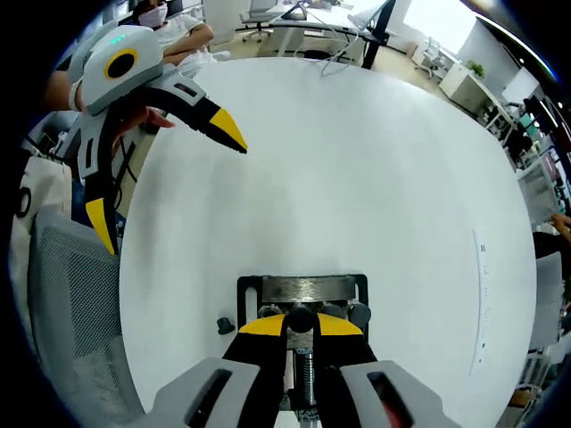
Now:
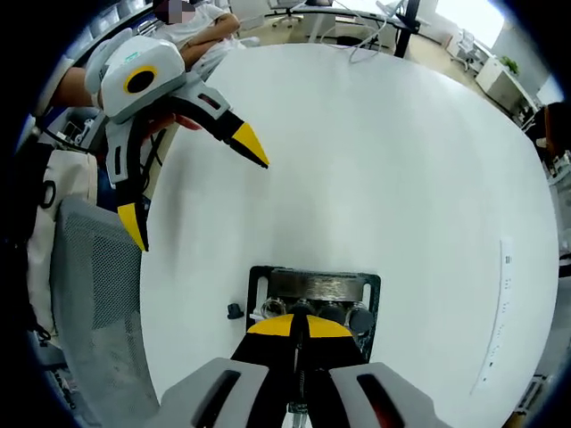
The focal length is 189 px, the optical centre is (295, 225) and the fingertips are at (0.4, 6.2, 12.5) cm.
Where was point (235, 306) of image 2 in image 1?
[225, 320]
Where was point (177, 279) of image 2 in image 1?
[159, 295]
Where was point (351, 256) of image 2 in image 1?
[337, 258]
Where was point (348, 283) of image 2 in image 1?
[340, 283]
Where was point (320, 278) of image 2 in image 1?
[312, 280]
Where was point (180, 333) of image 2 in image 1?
[168, 353]
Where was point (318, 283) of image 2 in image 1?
[310, 285]
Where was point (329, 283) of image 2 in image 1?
[321, 284]
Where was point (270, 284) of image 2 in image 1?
[262, 293]
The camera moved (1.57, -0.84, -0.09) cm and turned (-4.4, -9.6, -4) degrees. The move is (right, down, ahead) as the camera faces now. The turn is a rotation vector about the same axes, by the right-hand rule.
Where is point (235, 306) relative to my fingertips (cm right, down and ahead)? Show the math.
Same point in image 1: (225, 320)
Lens distortion: too large to triangulate
Depth ≈ 18.2 cm
Right of the camera ≈ -6.4 cm
Down from the camera ≈ 8.6 cm
Offset = (right, down, depth) − fingertips = (-6.4, 8.6, 18.2) − (0.4, 6.2, 12.5) = (-6.8, 2.4, 5.7) cm
Between the fingers? no
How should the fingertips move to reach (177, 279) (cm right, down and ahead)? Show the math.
Same point in image 1: (159, 295)
Lens distortion: too large to triangulate
Depth ≈ 20.1 cm
Right of the camera ≈ -15.0 cm
Down from the camera ≈ 6.9 cm
Offset = (right, down, depth) − fingertips = (-15.0, 6.9, 20.1) − (0.4, 6.2, 12.5) = (-15.4, 0.7, 7.6) cm
Between the fingers? no
